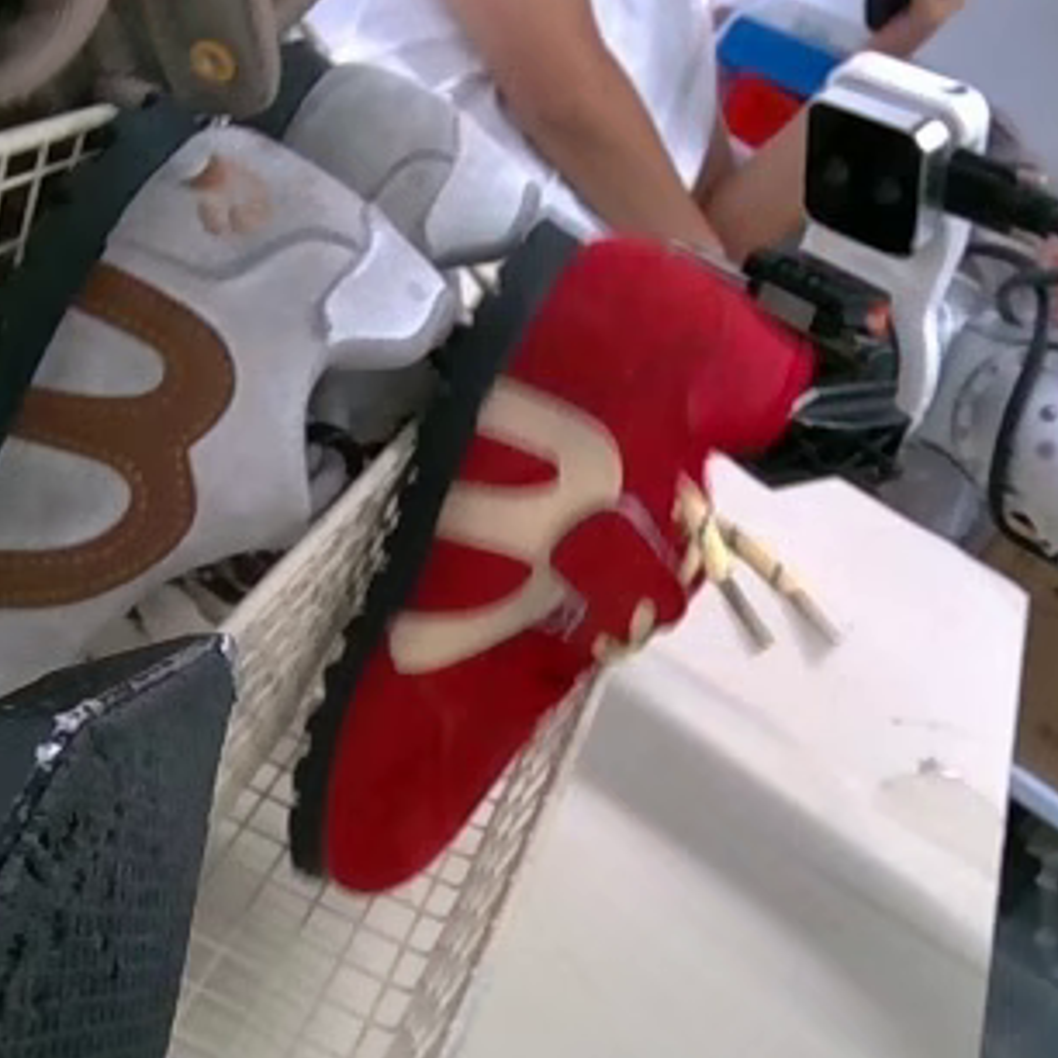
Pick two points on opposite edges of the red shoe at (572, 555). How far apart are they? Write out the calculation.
True size: about 13.7 cm
Opposite edges: (480, 804), (684, 257)
Size in the image = sqrt((684 - 480)^2 + (804 - 257)^2) = 584 px
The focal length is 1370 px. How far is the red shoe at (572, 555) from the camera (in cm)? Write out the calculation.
Depth = focal length * true size / size in the image = 1370 * 13.7 / 584 = 32.1 cm
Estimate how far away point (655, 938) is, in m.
0.424
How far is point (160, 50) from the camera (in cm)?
25.2
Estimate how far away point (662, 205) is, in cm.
116.6
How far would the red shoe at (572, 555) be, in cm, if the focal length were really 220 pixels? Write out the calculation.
Depth = focal length * true size / size in the image = 220 * 13.7 / 584 = 5.2 cm
